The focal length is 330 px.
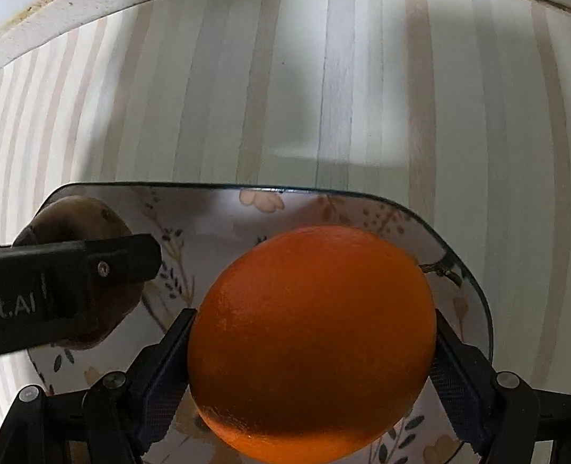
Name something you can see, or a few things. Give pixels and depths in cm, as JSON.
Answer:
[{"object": "floral plate", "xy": [227, 211], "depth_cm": 14.3}]

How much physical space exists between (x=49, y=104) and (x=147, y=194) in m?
0.164

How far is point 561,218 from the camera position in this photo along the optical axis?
0.412 ft

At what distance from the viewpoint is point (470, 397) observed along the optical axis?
2.35 inches

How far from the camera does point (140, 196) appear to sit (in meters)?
0.147

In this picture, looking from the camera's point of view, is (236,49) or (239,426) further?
(236,49)

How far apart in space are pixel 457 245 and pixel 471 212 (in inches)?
0.67

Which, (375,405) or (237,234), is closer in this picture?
(375,405)

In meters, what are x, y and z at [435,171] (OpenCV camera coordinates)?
(0.071, -0.029, 0.142)

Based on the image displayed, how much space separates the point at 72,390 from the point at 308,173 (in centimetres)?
21.0

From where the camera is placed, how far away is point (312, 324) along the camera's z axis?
0.066 metres

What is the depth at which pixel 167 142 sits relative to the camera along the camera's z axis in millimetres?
173

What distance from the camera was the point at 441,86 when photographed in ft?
0.460

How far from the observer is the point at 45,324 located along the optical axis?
9.7 cm

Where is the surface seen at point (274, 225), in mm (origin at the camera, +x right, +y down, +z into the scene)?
(-5, -3, 139)

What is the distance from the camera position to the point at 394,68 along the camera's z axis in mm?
145

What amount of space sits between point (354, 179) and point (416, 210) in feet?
0.107

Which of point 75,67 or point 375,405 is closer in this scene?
point 375,405
